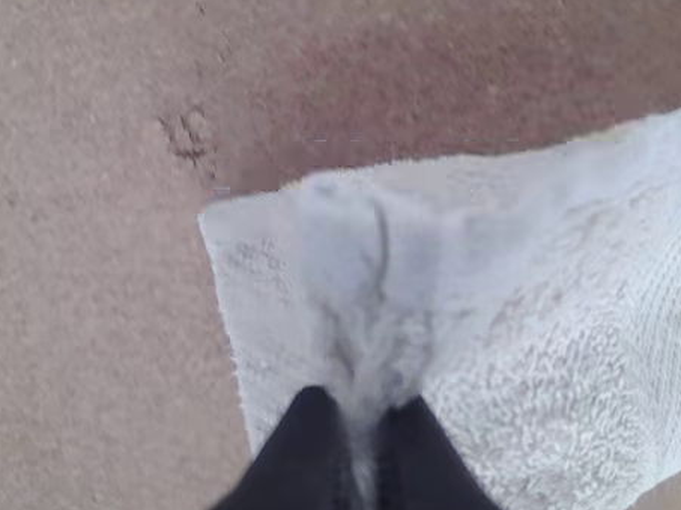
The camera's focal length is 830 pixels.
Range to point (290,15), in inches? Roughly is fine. 8 inches
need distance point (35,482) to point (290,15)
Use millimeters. 141 millimeters
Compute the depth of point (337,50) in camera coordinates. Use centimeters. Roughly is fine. 20 centimeters
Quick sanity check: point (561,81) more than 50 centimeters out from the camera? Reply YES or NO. NO
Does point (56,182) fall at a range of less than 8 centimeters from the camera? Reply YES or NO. NO
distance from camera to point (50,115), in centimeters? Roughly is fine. 19 centimeters
